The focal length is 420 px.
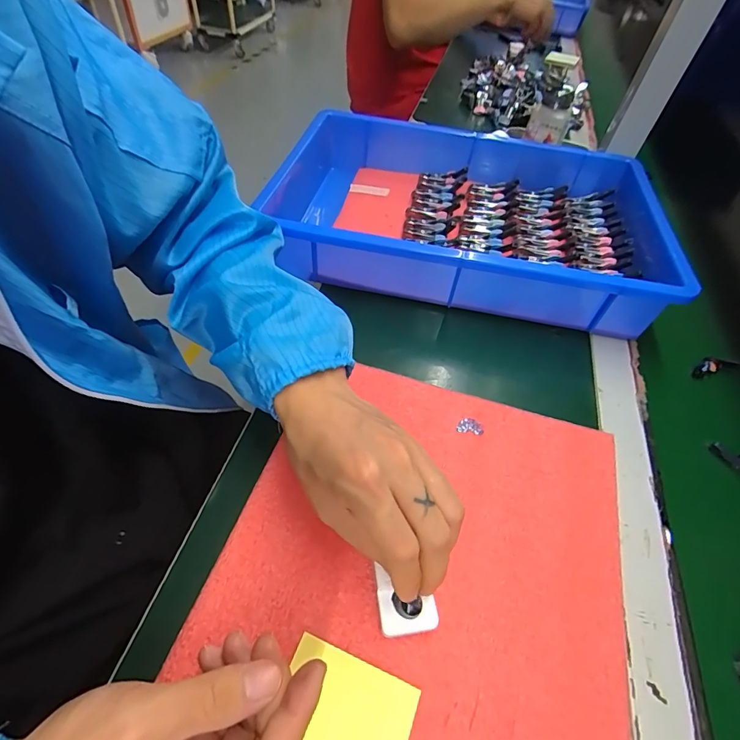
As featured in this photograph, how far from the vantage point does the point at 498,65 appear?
0.847 m

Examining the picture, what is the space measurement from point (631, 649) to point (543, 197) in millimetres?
505

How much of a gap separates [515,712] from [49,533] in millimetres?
359

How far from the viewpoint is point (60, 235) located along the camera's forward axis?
0.244m

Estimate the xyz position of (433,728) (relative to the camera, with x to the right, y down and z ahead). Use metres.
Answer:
(0.035, 0.200, 0.233)

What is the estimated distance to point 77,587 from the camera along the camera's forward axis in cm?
34.7

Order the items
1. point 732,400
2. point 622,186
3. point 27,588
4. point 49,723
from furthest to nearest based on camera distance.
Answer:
point 622,186 → point 732,400 → point 27,588 → point 49,723

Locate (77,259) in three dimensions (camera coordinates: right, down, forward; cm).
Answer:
(-18.4, -6.9, 26.1)

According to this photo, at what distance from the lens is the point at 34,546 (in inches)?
12.86

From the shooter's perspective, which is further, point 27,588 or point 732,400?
point 732,400

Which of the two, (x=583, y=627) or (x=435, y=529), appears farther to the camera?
(x=583, y=627)

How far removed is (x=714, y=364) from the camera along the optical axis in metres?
0.421

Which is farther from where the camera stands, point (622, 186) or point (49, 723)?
point (622, 186)

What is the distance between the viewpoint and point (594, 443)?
0.349 metres

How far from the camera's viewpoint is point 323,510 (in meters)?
0.251

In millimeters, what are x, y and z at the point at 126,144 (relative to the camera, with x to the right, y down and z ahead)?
(-158, -147, 270)

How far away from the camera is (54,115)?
21.1cm

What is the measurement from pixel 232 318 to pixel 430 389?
18.1cm

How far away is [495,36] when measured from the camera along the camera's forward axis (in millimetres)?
1097

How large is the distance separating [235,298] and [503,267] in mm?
243

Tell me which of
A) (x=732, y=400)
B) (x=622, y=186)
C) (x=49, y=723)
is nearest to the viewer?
(x=49, y=723)

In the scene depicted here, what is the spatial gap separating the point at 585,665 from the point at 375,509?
172mm

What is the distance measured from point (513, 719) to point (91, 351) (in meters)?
0.345
